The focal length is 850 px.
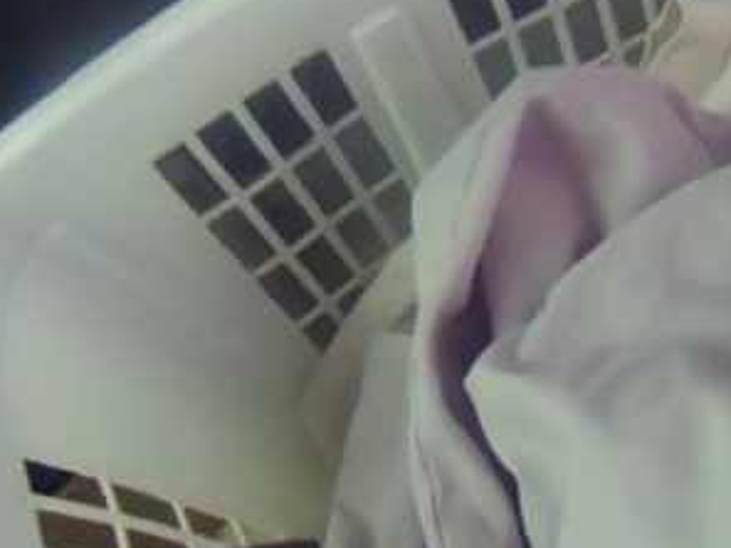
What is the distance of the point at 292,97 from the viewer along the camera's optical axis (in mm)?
319

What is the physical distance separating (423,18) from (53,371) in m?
0.191

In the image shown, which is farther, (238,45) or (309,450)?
(309,450)

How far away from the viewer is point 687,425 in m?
0.184

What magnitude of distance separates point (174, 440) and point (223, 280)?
70 millimetres

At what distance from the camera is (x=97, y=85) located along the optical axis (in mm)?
290

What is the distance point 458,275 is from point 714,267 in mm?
74

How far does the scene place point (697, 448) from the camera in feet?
0.592

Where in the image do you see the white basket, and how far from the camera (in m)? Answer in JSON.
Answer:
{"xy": [102, 334], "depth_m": 0.333}

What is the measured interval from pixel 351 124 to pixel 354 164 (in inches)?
0.77

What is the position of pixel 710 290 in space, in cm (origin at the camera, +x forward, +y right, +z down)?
(20.2, 8.6, 0.3)

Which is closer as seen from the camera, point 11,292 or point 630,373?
point 630,373

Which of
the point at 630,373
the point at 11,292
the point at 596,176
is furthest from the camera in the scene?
the point at 11,292

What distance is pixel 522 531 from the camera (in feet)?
0.726

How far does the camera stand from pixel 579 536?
193 mm

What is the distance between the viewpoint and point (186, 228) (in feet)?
1.115

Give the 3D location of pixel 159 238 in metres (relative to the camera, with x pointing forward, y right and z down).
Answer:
(0.337, -0.084, -0.015)

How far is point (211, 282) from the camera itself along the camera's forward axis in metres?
0.361
